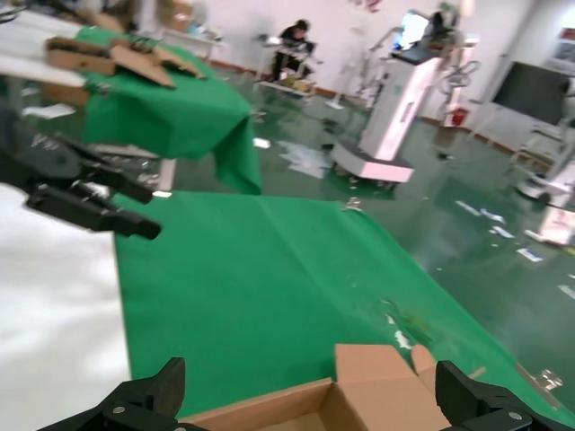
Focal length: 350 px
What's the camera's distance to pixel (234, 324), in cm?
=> about 46.8 centimeters
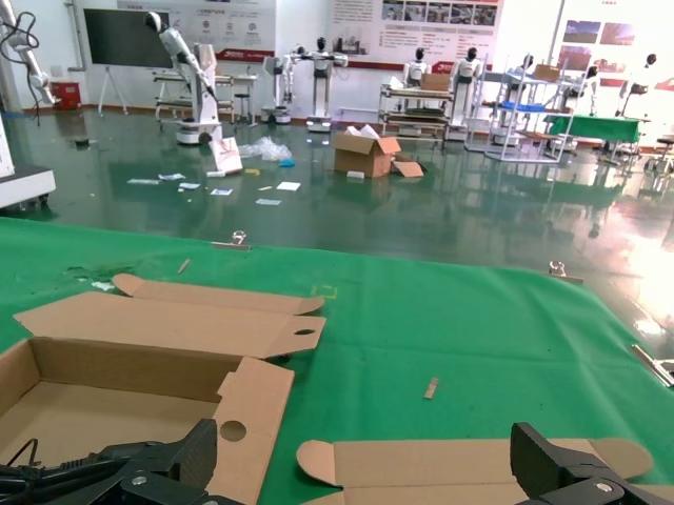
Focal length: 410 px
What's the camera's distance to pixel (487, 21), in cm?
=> about 525.2 centimeters
